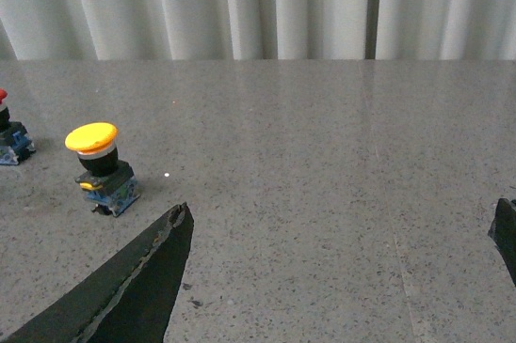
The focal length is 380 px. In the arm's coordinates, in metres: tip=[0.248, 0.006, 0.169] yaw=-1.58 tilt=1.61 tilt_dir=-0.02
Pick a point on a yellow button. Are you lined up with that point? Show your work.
Yellow button: pixel (99, 167)
Spot straight below the gripper: below the image
Error right in the image ≈ -0.179 m
Error up in the image ≈ 0.180 m
Image right, in the arm's axes = (cos(yaw), sin(yaw)) = (cos(-1.58), sin(-1.58)) = (-0.009, -1.000)
Image up, in the arm's axes = (-sin(yaw), cos(yaw)) = (1.000, -0.009)
Move = error right × image right + error up × image up = -0.179 × (-0.009, -1.000) + 0.180 × (1.000, -0.009) = (0.182, 0.177) m
New position = tip + move = (0.248, 0.006) + (0.182, 0.177) = (0.430, 0.183) m
Length of the move = √(0.182² + 0.177²) = 0.254 m
Lined up (within 0.02 m)? 0.254 ≥ 0.02, so no
